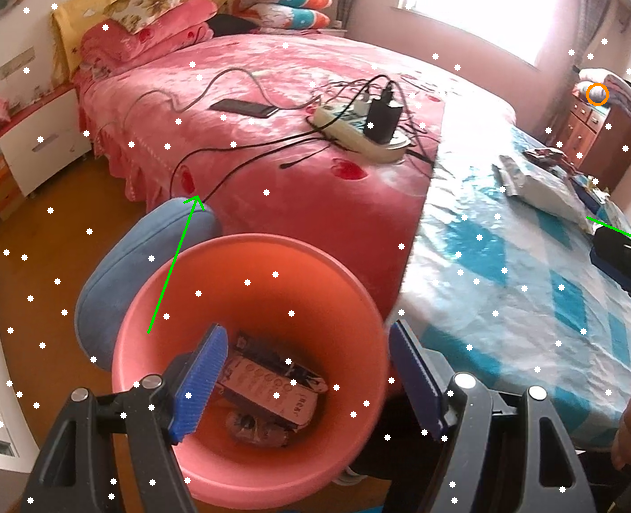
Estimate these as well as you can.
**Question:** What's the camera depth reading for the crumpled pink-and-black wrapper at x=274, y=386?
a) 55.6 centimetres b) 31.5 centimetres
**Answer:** b

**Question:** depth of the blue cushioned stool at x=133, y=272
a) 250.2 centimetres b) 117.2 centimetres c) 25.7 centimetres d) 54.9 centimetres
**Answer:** c

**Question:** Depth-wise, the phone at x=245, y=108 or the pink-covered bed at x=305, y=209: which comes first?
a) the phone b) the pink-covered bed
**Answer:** b

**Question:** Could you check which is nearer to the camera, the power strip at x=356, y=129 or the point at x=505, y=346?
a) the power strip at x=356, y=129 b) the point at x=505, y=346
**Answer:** b

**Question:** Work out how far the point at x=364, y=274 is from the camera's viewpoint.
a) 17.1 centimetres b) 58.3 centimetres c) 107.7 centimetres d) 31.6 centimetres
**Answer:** d

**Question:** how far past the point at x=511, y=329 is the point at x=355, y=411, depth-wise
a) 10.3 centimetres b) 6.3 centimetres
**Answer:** b

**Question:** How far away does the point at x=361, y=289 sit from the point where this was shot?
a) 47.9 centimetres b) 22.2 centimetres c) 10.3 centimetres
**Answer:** b

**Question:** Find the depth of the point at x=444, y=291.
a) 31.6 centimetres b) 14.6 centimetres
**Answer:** b

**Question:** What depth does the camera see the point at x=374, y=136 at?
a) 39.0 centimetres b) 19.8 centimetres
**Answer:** a

